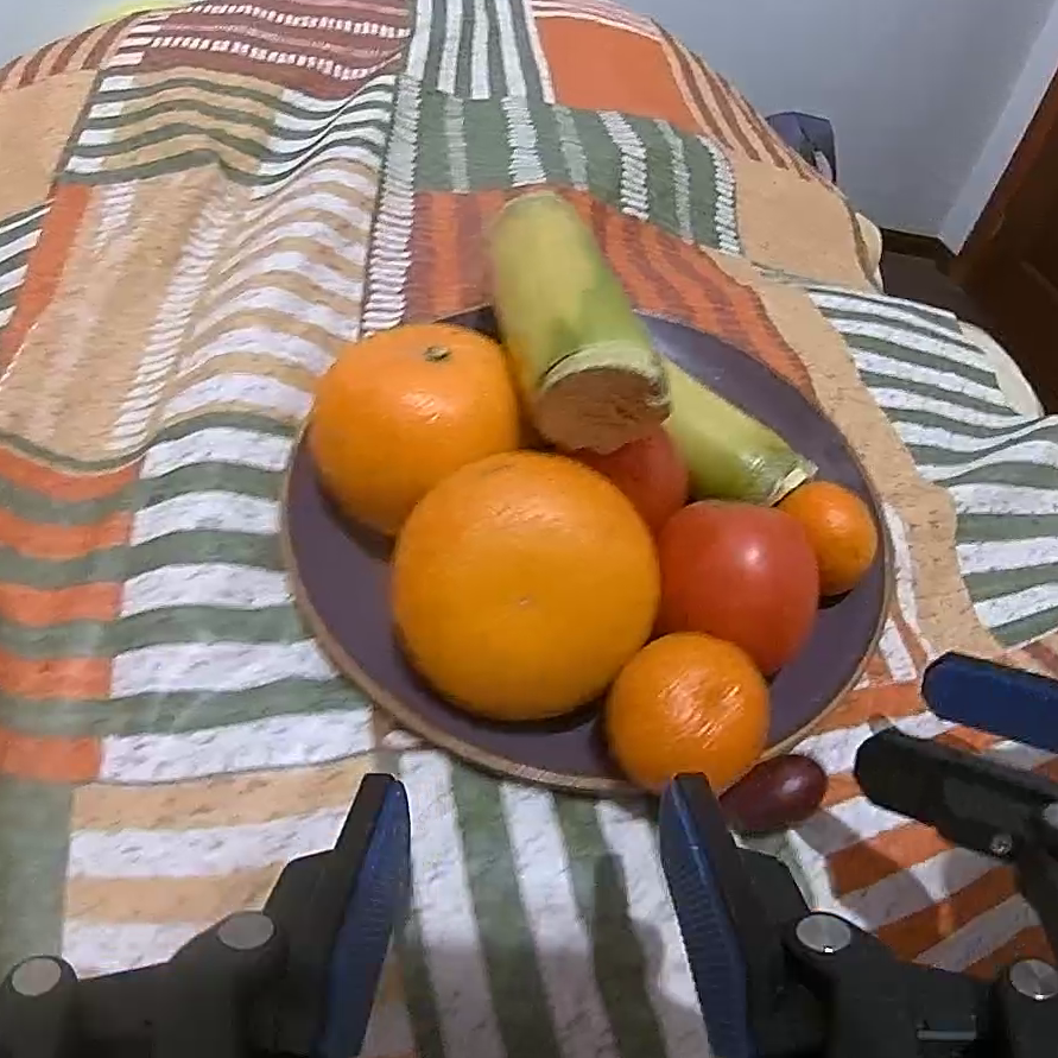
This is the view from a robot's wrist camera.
1. So how far away from us is the dark purple plate in this picture? I need it in centimetres.
19.7 centimetres
2. From this photo, how wide is the biggest orange at 526,584? I need it in centimetres.
6.1 centimetres
3. Tell me how far into the scene the red tomato at 737,568 sits, measured from the camera. I need it in centimetres.
17.4 centimetres
